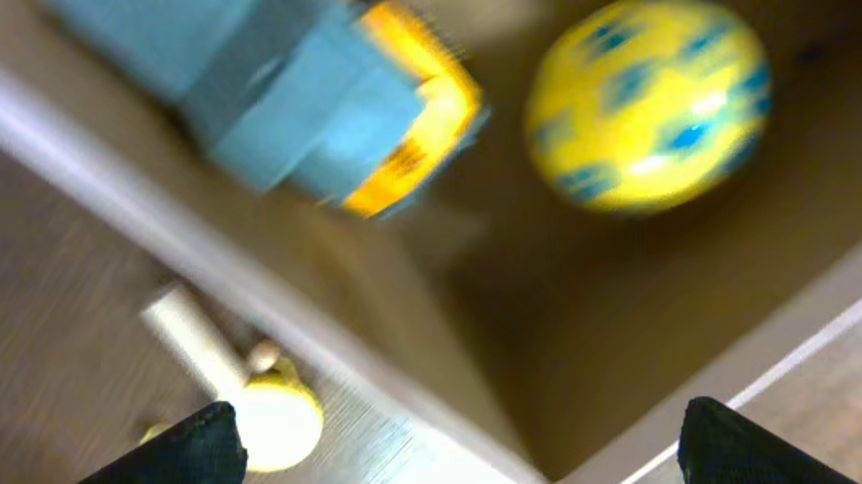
When adding a border on one side to centre the white cylinder at pixel (174, 315), which side is left without a border, right or left?
Right
If the ball at pixel (648, 104) is towed to the right on screen, is it being pulled toward the white cylinder at pixel (174, 315)?
No
Suppose you list the objects from nearest to farthest relative to the camera. Is the ball at pixel (648, 104) listed later than the white cylinder at pixel (174, 315)?
No
If a depth cutoff kept only the closer of the white cylinder at pixel (174, 315) and the ball at pixel (648, 104), would the white cylinder at pixel (174, 315) be kept?
No
